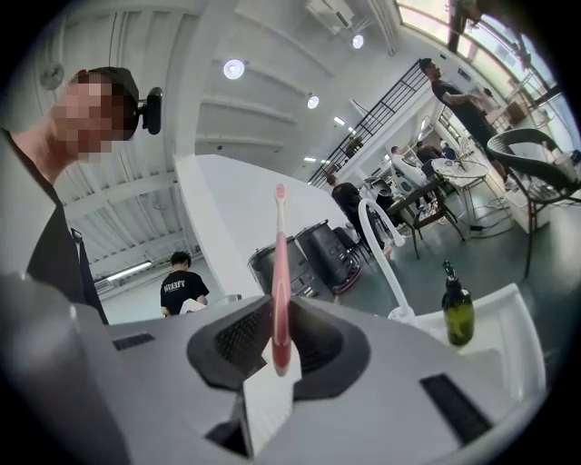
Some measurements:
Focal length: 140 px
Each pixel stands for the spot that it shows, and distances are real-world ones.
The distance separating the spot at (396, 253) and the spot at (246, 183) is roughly 2.9 m.
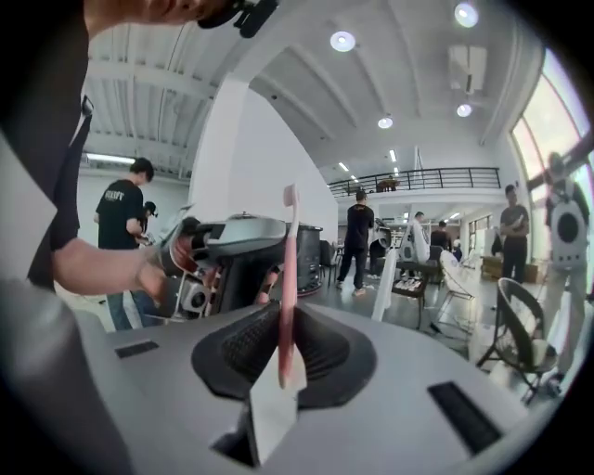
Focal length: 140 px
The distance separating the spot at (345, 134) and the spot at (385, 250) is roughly 6.0 m.
